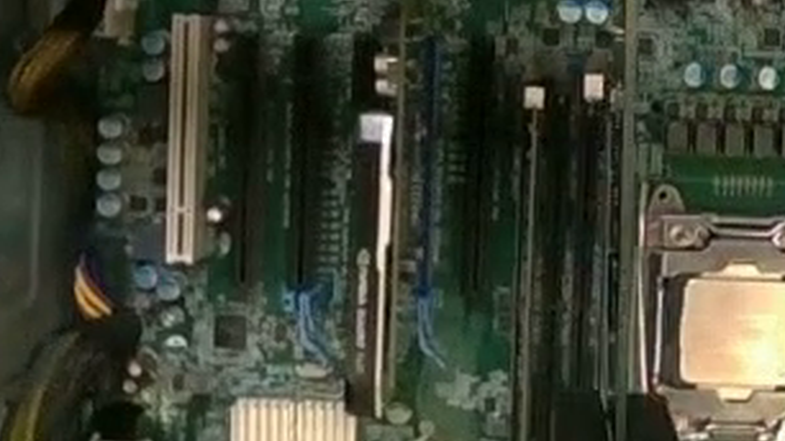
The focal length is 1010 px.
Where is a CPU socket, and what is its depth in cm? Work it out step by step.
Position in the image: (737, 306)
Endpoints: (733, 438), (744, 218)
Size in the image = sqrt((744 - 733)**2 + (438 - 218)**2) = 220 px
Physical size ~ 8.0 cm
Depth = focal length * physical size / size in the image = 1010 * 8.0 / 220 = 36.7 cm
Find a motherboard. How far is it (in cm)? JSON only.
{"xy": [442, 173], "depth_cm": 36.3}
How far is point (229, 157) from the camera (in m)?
0.36
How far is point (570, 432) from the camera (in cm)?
13.3
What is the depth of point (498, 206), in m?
0.36
